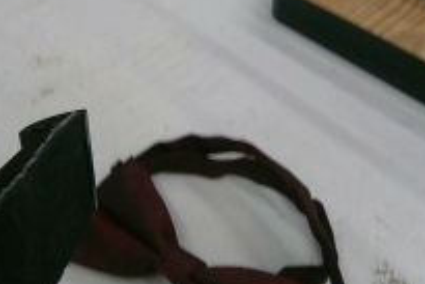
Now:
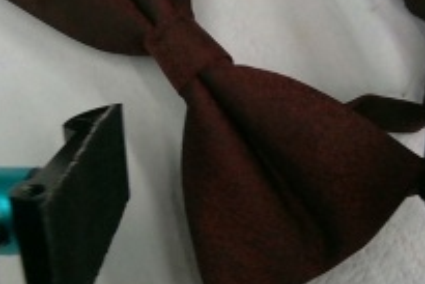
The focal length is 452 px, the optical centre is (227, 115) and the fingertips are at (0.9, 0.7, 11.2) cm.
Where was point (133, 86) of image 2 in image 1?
out of view
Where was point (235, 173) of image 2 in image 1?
out of view
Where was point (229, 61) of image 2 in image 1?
[204, 265]
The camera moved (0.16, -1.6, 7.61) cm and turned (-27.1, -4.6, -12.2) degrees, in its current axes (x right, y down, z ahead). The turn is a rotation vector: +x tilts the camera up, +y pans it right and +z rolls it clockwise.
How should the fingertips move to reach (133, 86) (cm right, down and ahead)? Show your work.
Match in image 1: out of view, so can't triangulate
Depth by eye ≈ 12.7 cm
Right of the camera = (x - centre x) * depth / focal length = (133 - 227) * 12.7 / 452 = -2.6 cm
Down from the camera = (y - centre y) * depth / focal length = (86 - 115) * 12.7 / 452 = -0.8 cm
From the fingertips = (right, down, depth) - fingertips = (-2.6, -0.8, 12.7) - (0.9, 0.7, 11.2) = (-3.5, -1.5, 1.5) cm
Between the fingers? no
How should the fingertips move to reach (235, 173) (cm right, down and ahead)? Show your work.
Match in image 1: out of view, so can't triangulate
Depth by eye ≈ 9.1 cm
Right of the camera = (x - centre x) * depth / focal length = (235 - 227) * 9.1 / 452 = 0.2 cm
Down from the camera = (y - centre y) * depth / focal length = (173 - 115) * 9.1 / 452 = 1.2 cm
From the fingertips = (right, down, depth) - fingertips = (0.2, 1.2, 9.1) - (0.9, 0.7, 11.2) = (-0.7, 0.5, -2.1) cm
Between the fingers? yes
